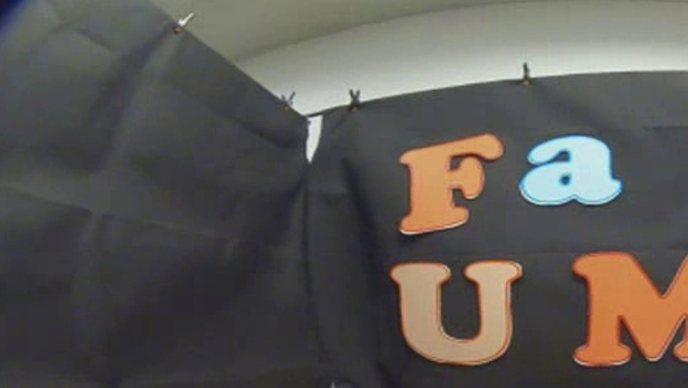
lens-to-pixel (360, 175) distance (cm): 96.1
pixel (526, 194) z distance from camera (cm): 75.3
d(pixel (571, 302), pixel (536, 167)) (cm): 31.3
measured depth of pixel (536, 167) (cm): 75.4
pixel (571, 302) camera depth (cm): 64.1
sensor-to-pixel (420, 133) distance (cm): 91.7
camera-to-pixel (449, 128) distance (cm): 87.9
